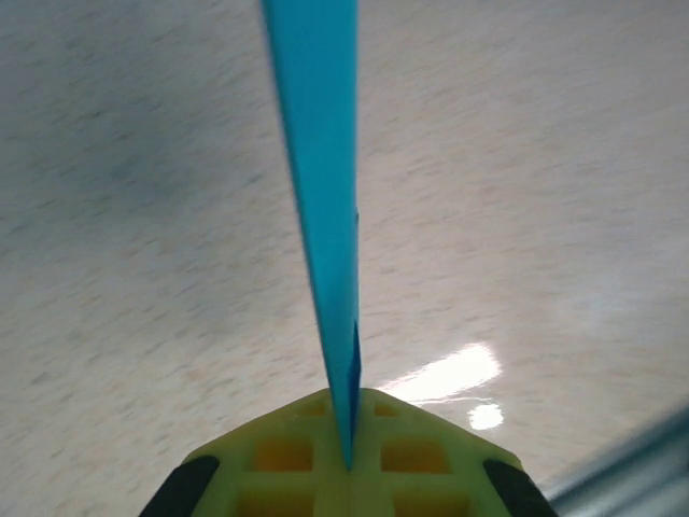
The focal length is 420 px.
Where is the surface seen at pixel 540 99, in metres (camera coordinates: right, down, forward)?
(0.134, -0.108, 0.284)

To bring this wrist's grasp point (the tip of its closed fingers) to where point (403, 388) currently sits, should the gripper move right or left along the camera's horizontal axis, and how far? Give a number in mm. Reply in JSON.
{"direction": "right", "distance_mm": 35}

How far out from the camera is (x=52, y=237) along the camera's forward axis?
0.218 metres

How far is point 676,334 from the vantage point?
0.308 metres

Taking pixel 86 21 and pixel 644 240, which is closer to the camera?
pixel 86 21

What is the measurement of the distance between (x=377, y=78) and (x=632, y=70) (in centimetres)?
19.5

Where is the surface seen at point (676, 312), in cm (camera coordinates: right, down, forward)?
(24.7, 4.1, 30.8)

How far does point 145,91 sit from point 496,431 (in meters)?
0.298

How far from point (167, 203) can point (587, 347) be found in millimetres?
289

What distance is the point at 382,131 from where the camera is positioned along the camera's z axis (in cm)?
25.9

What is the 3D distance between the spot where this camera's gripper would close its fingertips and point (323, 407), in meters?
0.015

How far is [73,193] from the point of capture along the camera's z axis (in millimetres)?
221

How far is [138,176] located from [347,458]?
21.4cm

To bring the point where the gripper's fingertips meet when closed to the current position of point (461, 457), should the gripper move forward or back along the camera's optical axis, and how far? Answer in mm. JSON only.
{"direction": "back", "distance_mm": 30}

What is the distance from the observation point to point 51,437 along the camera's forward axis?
21.7cm

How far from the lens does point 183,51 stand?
0.233m

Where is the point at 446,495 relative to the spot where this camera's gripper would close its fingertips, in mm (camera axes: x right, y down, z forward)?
(12, -2, -37)

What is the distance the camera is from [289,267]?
0.805 feet

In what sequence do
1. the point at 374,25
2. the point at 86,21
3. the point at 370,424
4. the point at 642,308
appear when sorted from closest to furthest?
the point at 370,424 → the point at 86,21 → the point at 374,25 → the point at 642,308

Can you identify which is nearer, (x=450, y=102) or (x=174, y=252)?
(x=174, y=252)

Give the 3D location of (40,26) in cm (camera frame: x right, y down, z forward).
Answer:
(-16.0, -12.2, 21.8)

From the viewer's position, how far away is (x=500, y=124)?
10.90 inches

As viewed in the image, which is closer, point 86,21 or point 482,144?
point 86,21

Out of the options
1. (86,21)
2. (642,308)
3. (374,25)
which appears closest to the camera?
(86,21)

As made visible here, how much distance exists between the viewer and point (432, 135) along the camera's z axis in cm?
26.6

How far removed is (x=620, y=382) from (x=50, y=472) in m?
0.361

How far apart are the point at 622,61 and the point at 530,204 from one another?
131 mm
